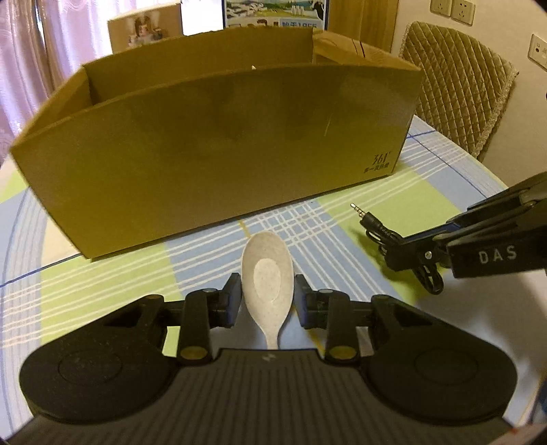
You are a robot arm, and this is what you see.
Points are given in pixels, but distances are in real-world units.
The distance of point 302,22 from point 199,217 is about 48.5 centimetres.
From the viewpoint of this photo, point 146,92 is 11.1 centimetres away.
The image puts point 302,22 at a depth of 41.4 centimetres.
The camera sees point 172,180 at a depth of 16.0 centimetres.
